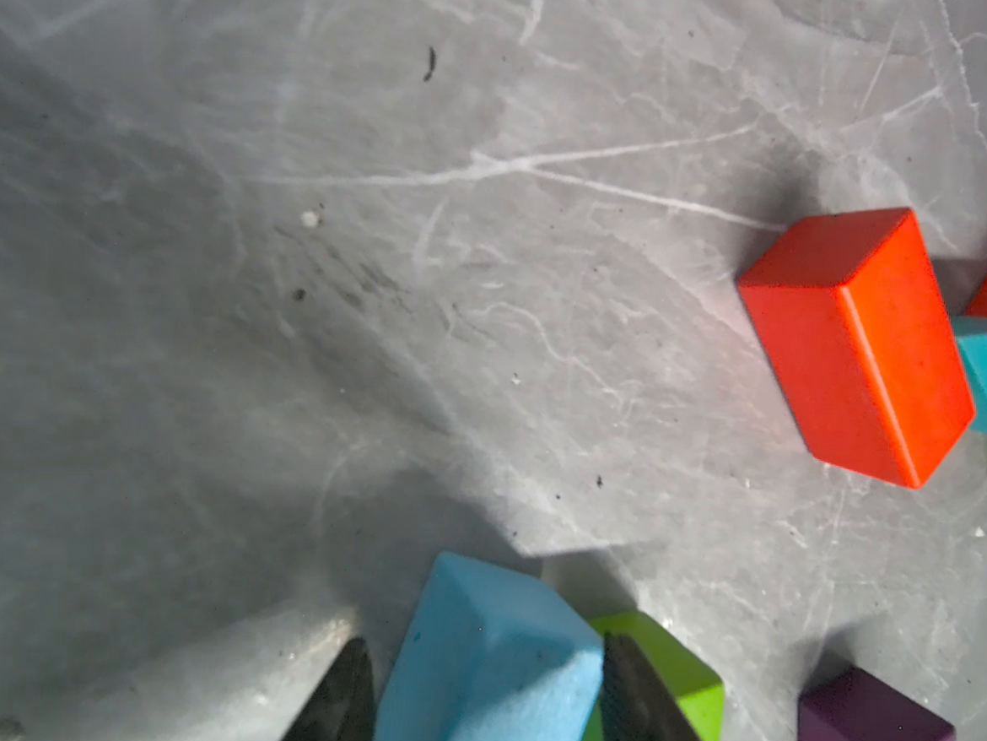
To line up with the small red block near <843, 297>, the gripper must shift right.
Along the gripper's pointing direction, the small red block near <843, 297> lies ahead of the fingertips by 5.3 centimeters.
